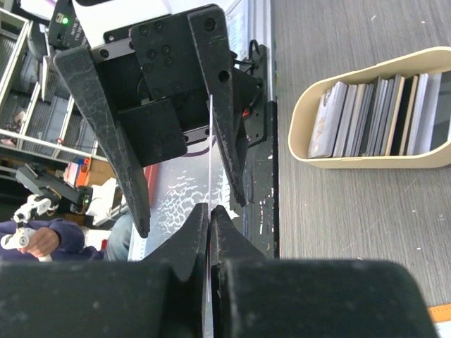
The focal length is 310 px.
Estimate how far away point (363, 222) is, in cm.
32.2
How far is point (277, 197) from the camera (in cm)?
44.7
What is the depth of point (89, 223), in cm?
111.3
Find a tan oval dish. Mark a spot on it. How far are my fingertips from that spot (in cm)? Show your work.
Where the fingertips would meet: pixel (208, 209), depth ≈ 14.9 cm
Tan oval dish: pixel (439, 59), depth ≈ 26.8 cm
Forward = object depth − fingertip depth = 26.8 − 14.9 = 11.9 cm
Right of the fingertips ≈ 20.2 cm
Down from the fingertips ≈ -11.9 cm
Distance = √(forward² + right² + down²) = √(11.9² + 20.2² + (-11.9)²) = 26.3 cm
